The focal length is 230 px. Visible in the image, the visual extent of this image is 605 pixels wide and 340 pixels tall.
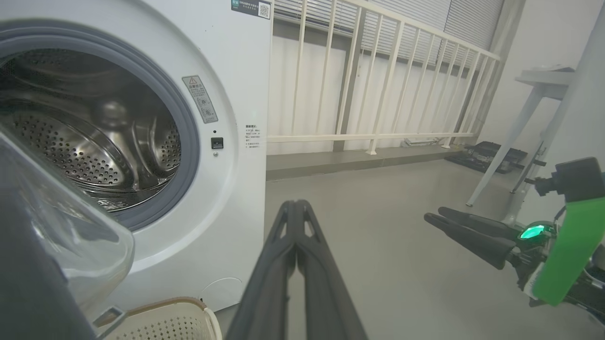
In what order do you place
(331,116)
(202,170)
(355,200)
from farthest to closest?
(331,116) > (355,200) > (202,170)

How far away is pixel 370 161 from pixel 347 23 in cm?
87.8

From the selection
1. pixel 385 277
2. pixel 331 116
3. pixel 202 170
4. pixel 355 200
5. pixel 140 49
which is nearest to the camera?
pixel 140 49

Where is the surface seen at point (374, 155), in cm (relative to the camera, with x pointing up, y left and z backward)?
(7.4, -53.5, -170.9)

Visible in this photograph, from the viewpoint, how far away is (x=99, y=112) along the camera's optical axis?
1.783 feet

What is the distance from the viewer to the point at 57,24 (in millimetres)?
270

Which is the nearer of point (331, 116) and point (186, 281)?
point (186, 281)

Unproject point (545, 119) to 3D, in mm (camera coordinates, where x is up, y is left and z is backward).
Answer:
(340, -1798, -1642)

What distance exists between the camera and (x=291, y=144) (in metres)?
1.616

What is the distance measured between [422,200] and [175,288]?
123.1 cm

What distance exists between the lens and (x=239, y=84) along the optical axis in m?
0.399

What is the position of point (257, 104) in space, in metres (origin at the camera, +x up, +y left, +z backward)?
(0.111, 0.080, -0.426)

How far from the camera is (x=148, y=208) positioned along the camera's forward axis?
423 mm

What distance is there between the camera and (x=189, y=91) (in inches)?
14.91

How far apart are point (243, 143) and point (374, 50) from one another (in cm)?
116.3

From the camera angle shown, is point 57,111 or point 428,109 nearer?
point 57,111

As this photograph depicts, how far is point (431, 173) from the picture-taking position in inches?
66.90

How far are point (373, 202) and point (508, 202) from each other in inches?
32.53

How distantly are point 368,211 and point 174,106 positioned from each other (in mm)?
990

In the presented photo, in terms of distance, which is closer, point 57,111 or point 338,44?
point 57,111

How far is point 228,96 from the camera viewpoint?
39.8 cm

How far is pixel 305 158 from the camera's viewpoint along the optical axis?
1.604 metres

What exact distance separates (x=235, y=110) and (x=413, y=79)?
1455 mm
